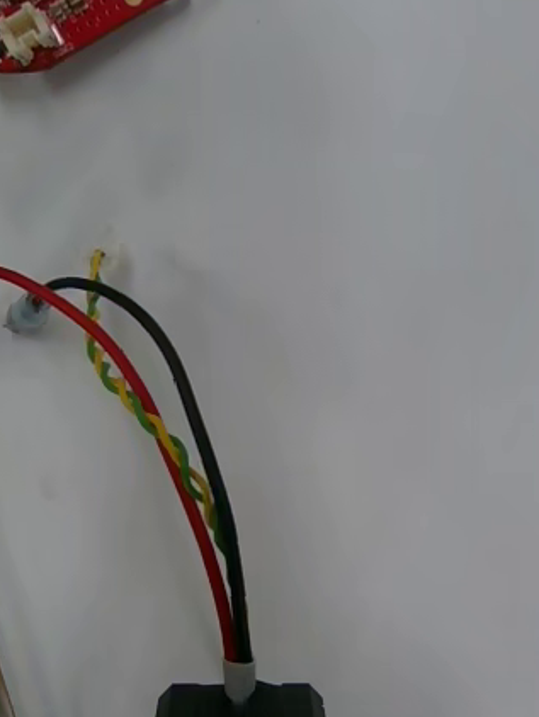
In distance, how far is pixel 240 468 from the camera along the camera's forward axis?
0.145 m

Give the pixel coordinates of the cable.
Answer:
(208, 462)

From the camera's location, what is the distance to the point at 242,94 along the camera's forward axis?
4.93 inches

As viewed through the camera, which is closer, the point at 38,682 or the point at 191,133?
the point at 191,133

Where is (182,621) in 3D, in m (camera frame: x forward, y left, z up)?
(0.157, 0.021, -0.063)

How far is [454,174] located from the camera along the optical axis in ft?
0.415

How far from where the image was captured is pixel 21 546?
155mm

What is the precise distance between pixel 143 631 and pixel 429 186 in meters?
0.119

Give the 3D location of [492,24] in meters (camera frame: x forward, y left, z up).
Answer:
(0.120, -0.039, 0.058)

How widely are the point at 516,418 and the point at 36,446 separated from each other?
0.338 ft

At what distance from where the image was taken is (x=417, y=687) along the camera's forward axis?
15.8cm

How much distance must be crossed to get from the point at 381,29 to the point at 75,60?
56 millimetres

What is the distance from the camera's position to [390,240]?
0.130m

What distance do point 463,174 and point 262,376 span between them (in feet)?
0.179

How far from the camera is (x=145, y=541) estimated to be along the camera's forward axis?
0.152 m

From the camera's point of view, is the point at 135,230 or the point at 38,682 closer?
the point at 135,230

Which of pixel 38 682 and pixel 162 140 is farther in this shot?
pixel 38 682

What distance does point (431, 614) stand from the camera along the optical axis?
0.152m
